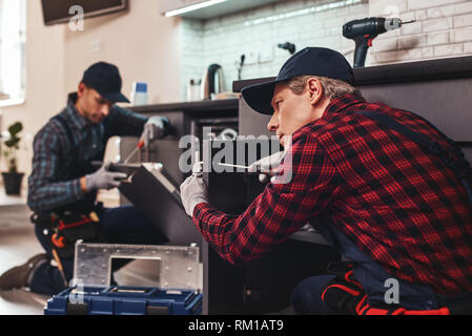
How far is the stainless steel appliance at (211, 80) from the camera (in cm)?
364.1
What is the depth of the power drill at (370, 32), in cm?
215.8
